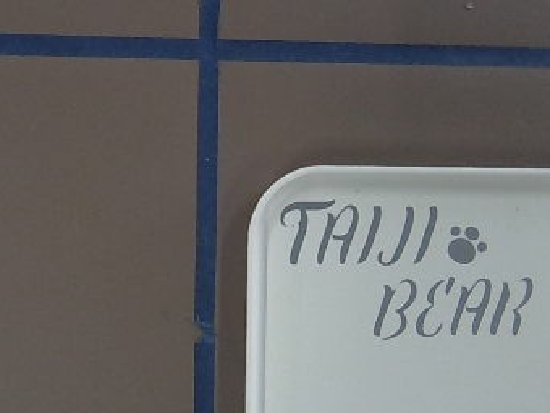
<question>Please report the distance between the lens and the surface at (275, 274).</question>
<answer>36.7 cm</answer>
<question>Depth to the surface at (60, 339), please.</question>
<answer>35.1 cm</answer>
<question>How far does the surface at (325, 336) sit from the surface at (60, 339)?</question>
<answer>12.9 cm</answer>
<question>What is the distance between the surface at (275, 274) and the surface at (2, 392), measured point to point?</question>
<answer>14.3 cm</answer>
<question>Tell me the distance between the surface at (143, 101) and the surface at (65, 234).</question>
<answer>7.3 cm</answer>
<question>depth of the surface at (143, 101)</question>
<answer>35.3 cm</answer>
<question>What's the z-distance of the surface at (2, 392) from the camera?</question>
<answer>34.7 cm</answer>
